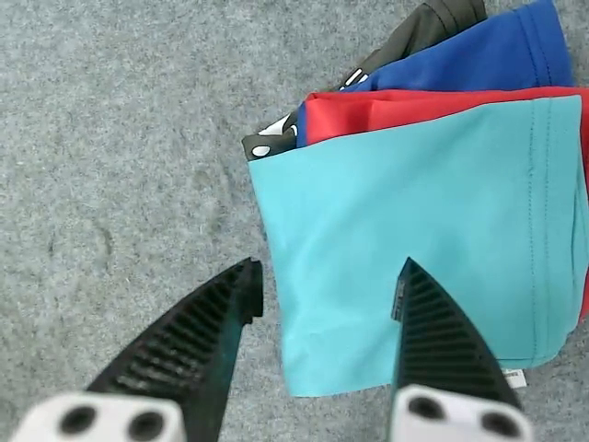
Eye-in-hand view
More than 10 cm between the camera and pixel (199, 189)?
yes

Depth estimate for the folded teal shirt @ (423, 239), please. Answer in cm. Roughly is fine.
It's 22 cm away.

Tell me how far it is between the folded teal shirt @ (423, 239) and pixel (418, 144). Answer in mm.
Just about 49 mm.

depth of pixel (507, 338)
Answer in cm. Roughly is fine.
It's 22 cm away.

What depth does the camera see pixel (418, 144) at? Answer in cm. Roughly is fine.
Pixel (418, 144) sits about 21 cm away.

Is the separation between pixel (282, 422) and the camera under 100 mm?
no

